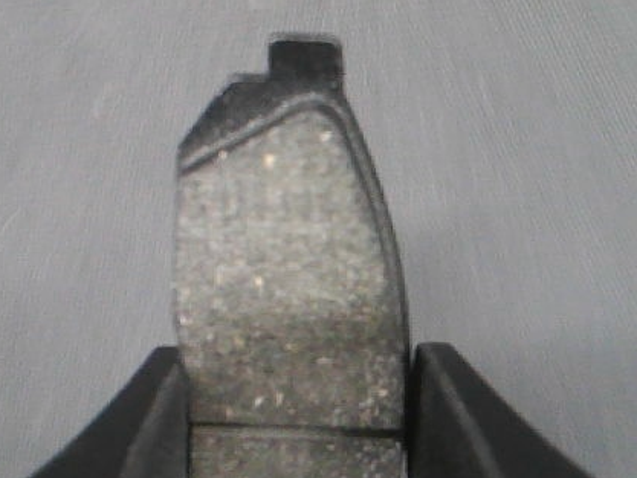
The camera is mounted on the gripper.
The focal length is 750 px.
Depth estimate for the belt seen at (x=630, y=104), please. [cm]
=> 28.3 cm
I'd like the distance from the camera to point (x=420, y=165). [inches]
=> 10.9 in
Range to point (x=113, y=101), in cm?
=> 28.0 cm
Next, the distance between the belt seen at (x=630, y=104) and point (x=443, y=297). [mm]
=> 103 mm
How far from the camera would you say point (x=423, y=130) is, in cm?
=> 27.9 cm
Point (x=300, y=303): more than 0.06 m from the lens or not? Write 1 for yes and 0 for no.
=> 1
